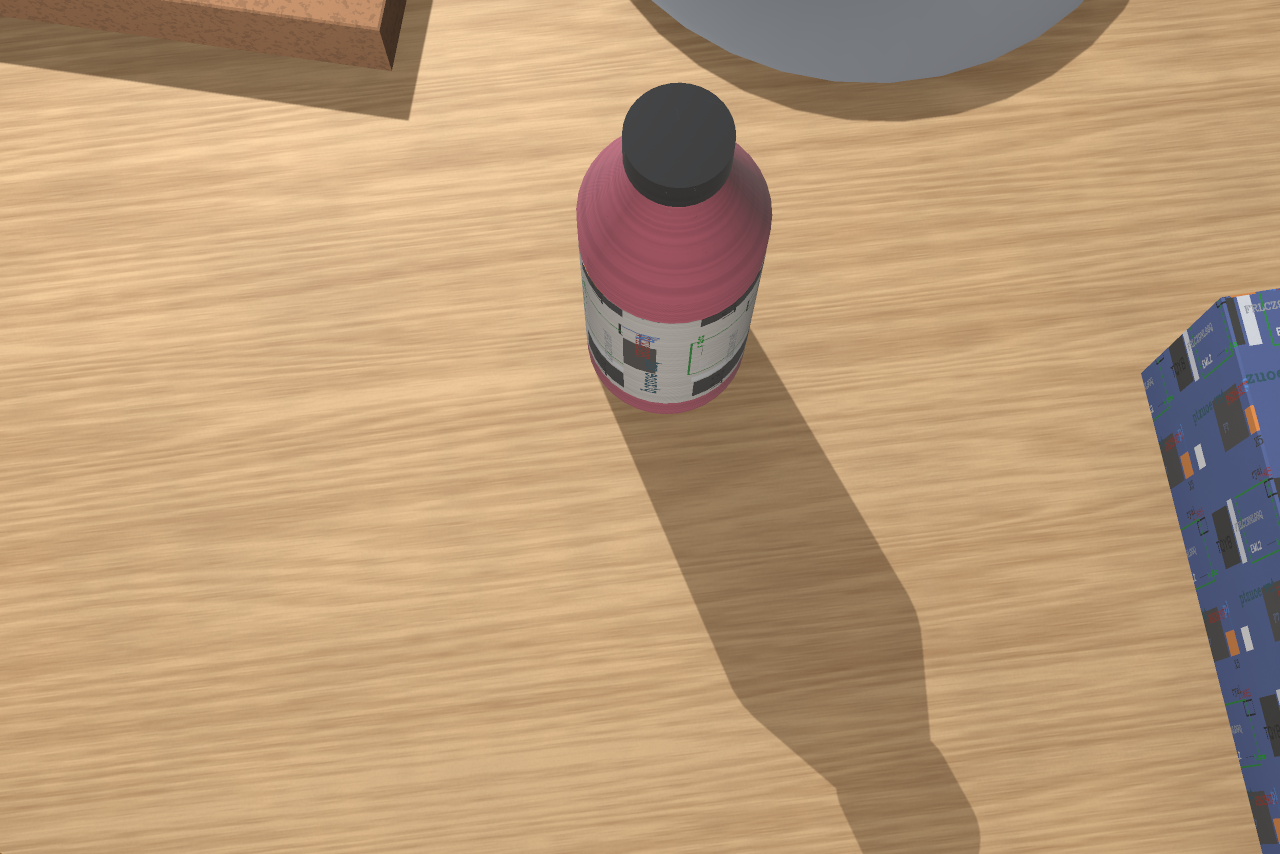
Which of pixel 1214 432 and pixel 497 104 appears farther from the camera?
pixel 497 104

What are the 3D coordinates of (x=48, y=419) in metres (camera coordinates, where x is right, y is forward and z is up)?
(-0.213, 0.591, 0.003)

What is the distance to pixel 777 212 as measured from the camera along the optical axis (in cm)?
61.2

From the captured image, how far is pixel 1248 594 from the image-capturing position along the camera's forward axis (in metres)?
0.530

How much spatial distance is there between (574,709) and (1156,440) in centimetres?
22.9

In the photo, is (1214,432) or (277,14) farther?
(277,14)

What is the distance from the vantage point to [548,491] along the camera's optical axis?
58.5 cm

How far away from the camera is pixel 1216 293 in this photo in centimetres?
60.5

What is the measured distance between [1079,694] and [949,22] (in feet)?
0.830

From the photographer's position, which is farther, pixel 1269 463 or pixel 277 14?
pixel 277 14

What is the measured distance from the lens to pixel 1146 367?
1.960 ft

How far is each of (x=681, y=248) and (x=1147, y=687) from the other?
0.797 feet

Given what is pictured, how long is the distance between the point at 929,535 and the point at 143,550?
0.278 meters

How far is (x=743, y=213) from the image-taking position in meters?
0.462

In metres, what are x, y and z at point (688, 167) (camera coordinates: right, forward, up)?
(0.013, 0.428, 0.068)

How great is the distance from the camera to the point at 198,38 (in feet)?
2.044

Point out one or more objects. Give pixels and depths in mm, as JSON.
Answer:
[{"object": "bottle", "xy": [671, 251], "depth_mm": 458}]

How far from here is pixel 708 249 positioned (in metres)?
0.460
